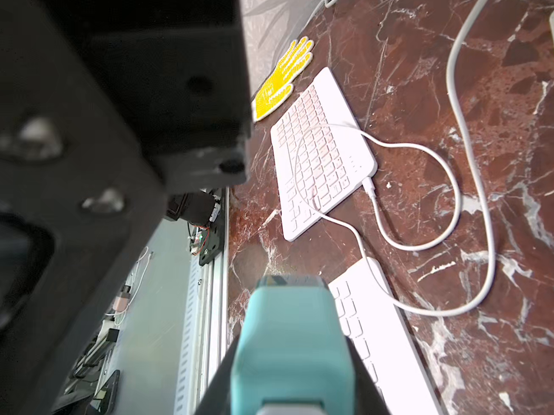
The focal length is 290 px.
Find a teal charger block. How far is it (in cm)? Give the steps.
Location: (291, 360)
Edges: (234, 360), (351, 360)
Span in pixels = 351 − 234 = 117 px
Real span ≈ 2.6 cm
Distance = focal length × real span ÷ span in pixels = 290 × 2.6 ÷ 117 = 6.4 cm
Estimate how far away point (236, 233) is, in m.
0.498
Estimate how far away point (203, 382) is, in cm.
39.3
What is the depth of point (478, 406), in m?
0.174
